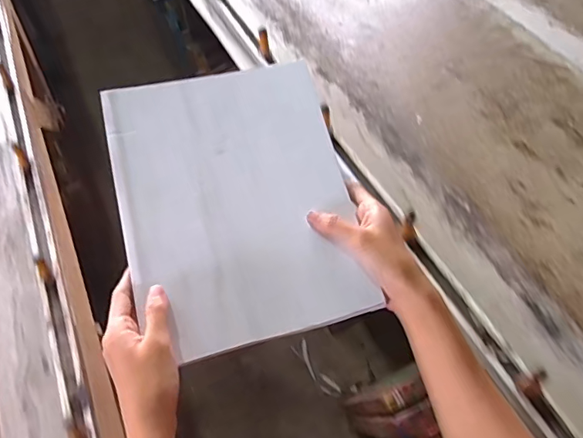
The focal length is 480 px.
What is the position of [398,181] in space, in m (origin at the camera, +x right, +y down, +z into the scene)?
(0.139, -0.049, 0.626)

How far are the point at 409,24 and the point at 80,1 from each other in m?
2.244

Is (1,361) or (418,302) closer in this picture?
(418,302)

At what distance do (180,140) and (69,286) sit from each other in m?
0.298

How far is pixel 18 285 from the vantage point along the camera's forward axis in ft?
2.067

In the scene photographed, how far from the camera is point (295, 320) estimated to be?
0.405 m

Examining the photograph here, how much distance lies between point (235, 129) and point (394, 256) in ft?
0.640

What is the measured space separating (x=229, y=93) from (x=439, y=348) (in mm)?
307

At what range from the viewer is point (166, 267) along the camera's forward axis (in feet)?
1.326

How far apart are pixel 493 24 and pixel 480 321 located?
55.4 cm

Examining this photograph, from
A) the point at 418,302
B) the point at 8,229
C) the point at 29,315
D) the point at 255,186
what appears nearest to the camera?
the point at 418,302

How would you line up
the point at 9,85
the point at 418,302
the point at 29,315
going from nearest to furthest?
the point at 418,302 → the point at 29,315 → the point at 9,85

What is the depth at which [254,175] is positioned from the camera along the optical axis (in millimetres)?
451

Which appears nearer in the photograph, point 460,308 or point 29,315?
point 460,308

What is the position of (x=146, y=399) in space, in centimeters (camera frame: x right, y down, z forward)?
(-10.3, 12.8, 34.0)

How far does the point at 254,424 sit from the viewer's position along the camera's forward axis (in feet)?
4.148

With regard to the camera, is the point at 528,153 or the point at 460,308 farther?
the point at 528,153

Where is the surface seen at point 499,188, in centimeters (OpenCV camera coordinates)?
(26.4, -3.9, 61.1)

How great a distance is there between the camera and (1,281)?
634 millimetres

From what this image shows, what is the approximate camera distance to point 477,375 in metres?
0.376

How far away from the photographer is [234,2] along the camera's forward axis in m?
0.866

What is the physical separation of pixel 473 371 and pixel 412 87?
470mm

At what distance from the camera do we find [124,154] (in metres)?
0.440
